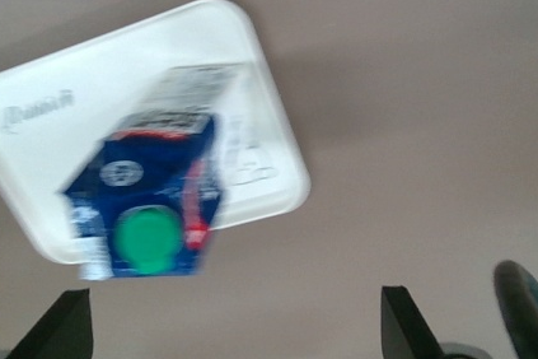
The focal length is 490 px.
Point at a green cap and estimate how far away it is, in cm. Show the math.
Location: (148, 236)
Edges: (113, 240), (182, 240)
Size in the image = 182 - 113 = 69 px
Physical size: about 3.4 cm
Depth = focal length * physical size / size in the image = 490 * 3.4 / 69 = 24.1 cm
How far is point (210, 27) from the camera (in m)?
0.431
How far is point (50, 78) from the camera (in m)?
0.469
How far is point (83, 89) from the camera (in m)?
0.468
